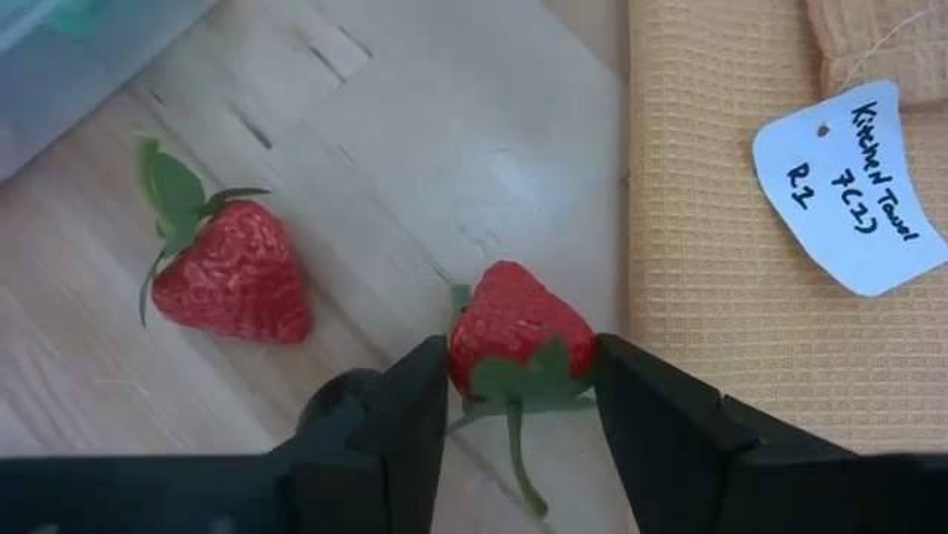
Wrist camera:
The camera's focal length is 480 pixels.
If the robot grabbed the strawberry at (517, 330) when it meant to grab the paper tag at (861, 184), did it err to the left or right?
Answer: Left.
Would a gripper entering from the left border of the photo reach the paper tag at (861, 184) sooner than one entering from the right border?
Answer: No.
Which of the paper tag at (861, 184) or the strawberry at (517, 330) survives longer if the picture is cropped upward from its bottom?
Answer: The paper tag.
